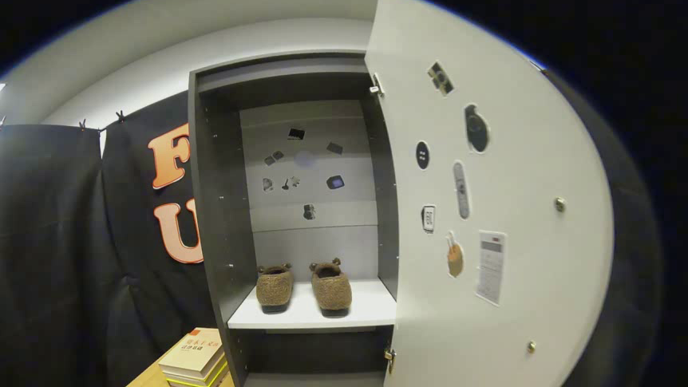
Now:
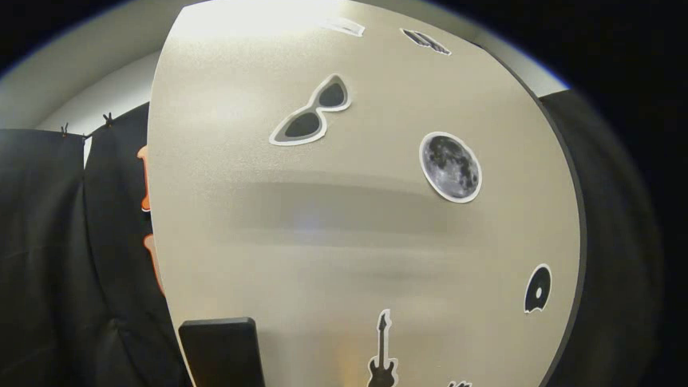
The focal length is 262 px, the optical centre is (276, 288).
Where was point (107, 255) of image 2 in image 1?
[122, 225]
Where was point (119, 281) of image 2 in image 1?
[132, 245]
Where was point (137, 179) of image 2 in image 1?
[148, 164]
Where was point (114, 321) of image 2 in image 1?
[126, 278]
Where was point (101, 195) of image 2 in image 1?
[118, 179]
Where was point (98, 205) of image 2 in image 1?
[115, 187]
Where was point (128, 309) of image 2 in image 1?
[138, 267]
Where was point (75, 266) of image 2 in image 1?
[96, 234]
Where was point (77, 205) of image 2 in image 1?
[97, 187]
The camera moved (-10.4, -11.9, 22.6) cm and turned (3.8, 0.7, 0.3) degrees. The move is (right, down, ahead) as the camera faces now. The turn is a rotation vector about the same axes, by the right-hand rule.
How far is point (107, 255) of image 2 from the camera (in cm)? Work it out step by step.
In image 1: (122, 225)
Lens distortion: too large to triangulate
Estimated depth ~ 76.4 cm
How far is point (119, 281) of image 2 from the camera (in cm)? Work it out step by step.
In image 1: (132, 245)
Lens distortion: too large to triangulate
Estimated depth ~ 77.7 cm
